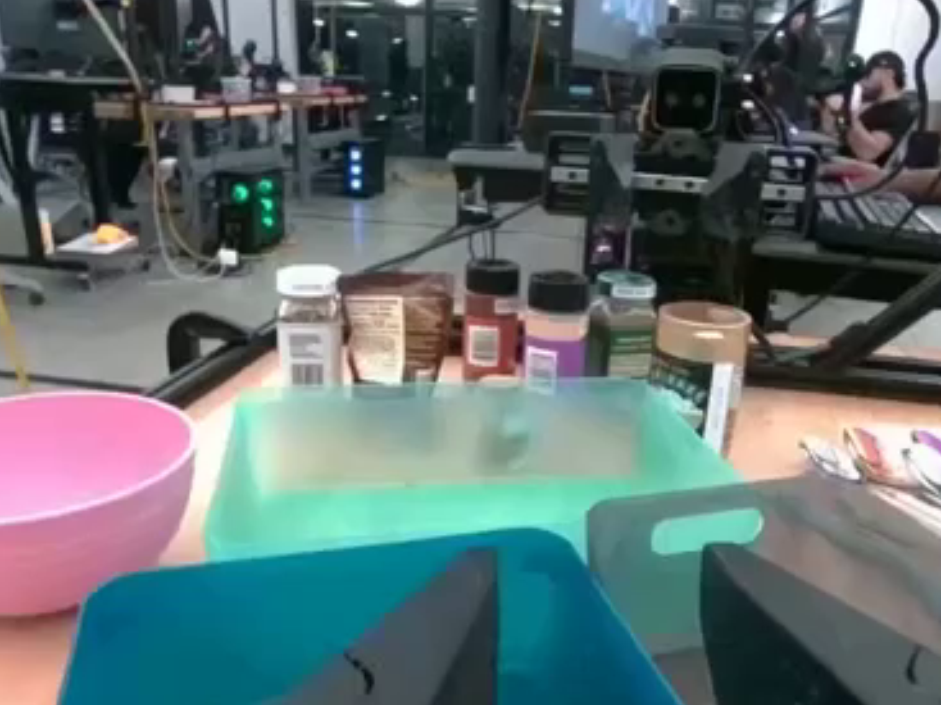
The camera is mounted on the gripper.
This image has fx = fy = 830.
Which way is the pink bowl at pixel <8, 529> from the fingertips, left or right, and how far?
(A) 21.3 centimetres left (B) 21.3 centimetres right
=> (A) 21.3 centimetres left
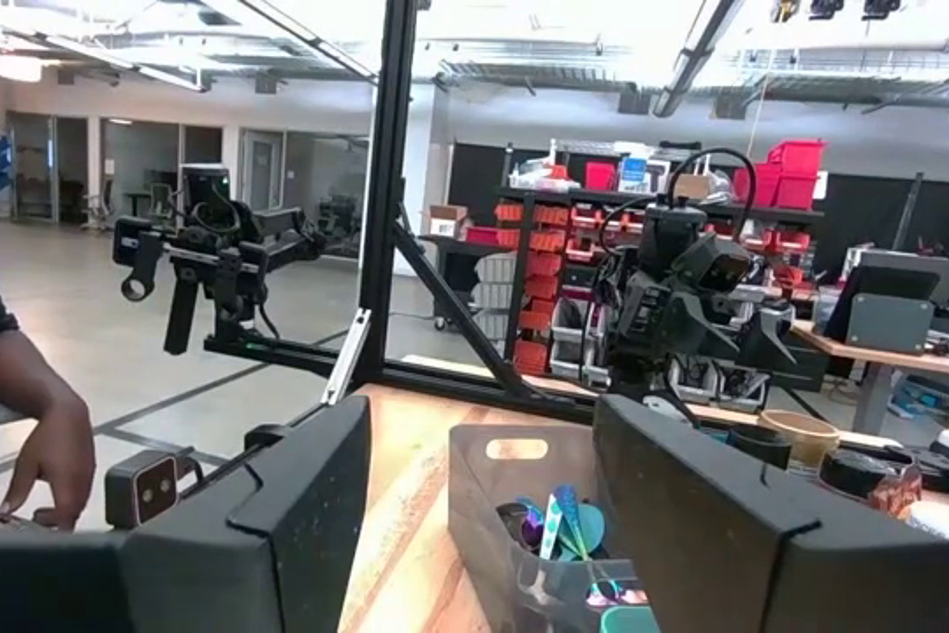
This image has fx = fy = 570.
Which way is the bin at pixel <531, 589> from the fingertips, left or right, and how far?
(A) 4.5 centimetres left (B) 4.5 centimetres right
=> (B) 4.5 centimetres right
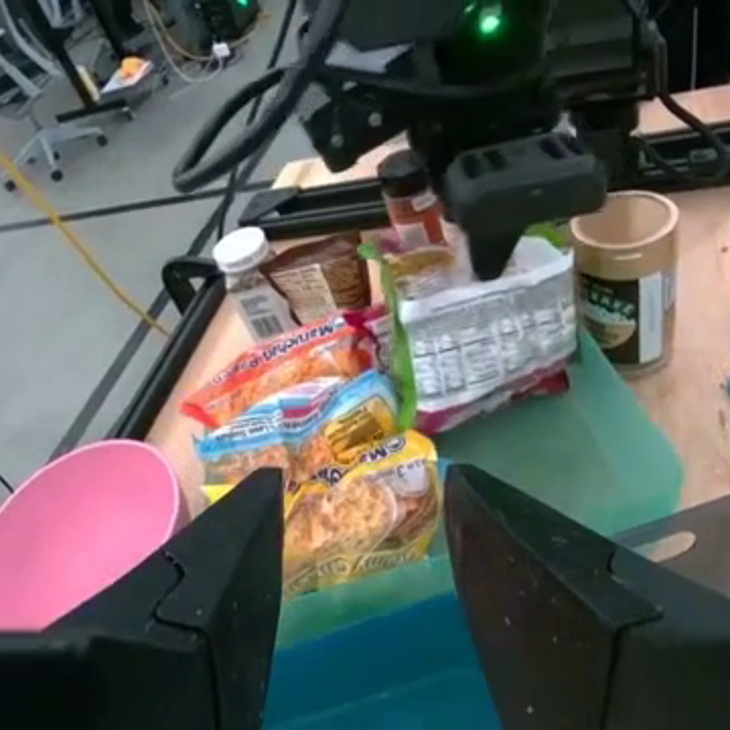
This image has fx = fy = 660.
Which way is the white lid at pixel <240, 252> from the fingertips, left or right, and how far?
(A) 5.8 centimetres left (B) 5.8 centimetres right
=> (A) 5.8 centimetres left
